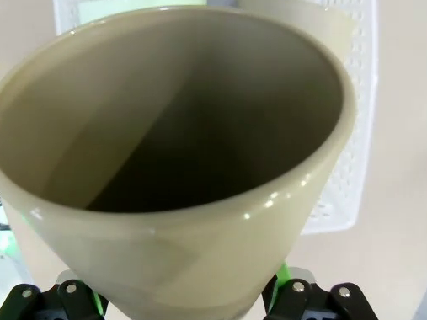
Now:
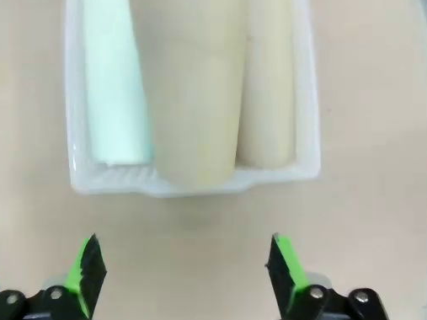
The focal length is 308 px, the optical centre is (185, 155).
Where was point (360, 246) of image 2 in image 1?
[379, 249]
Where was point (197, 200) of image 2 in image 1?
hidden
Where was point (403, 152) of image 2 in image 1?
out of view
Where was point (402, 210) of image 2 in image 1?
[425, 218]
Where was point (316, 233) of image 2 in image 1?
[340, 241]
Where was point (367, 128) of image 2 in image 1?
[410, 142]
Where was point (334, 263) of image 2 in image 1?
[353, 263]
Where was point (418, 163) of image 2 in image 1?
out of view
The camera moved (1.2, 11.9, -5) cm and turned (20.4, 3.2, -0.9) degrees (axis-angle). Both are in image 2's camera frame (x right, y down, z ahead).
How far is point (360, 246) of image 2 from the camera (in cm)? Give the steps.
Match in image 1: (379, 249)
Lens distortion: too large to triangulate
Estimated depth ≈ 32.3 cm
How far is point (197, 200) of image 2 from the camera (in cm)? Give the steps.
Match in image 1: hidden, so can't triangulate
Estimated depth ≈ 32.0 cm
